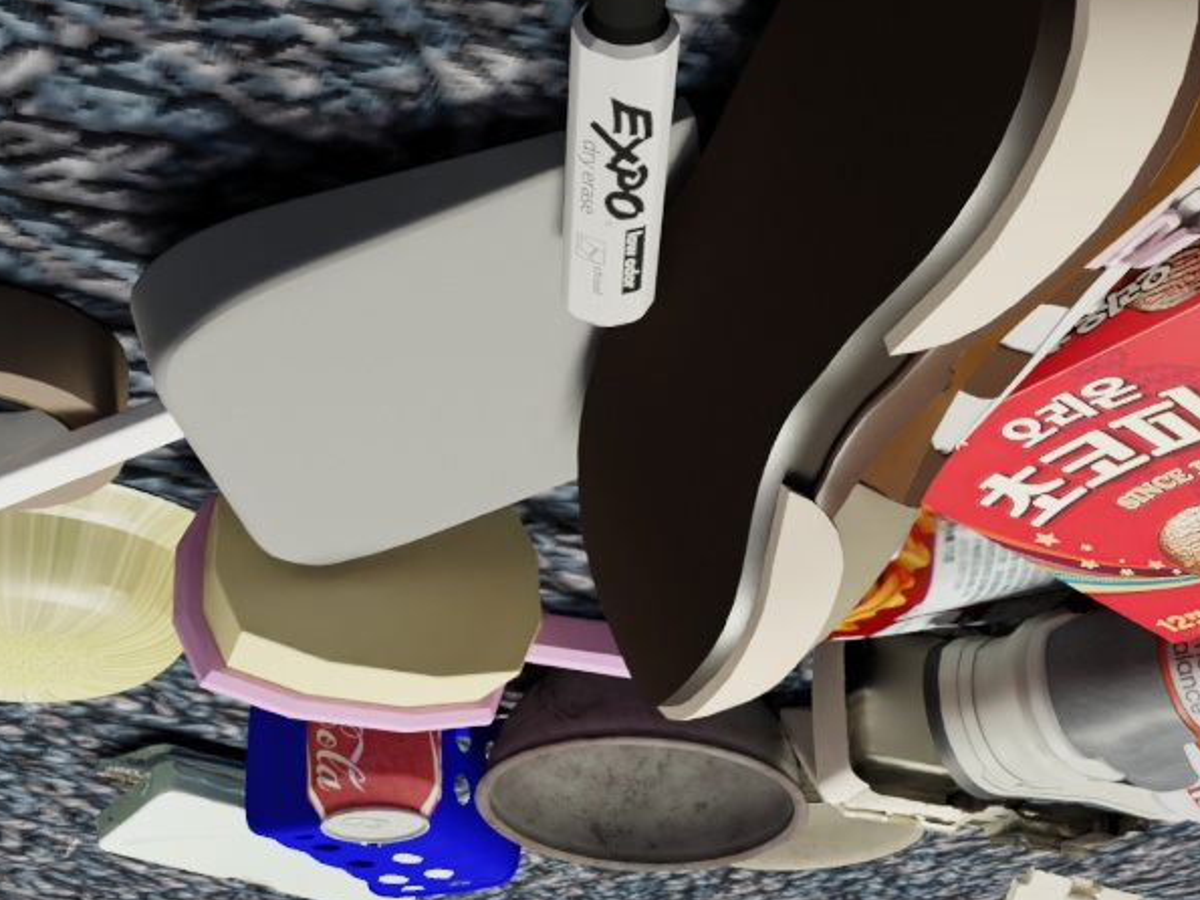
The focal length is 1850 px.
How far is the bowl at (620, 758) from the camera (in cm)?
82.6
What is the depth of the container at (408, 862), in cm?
85.0
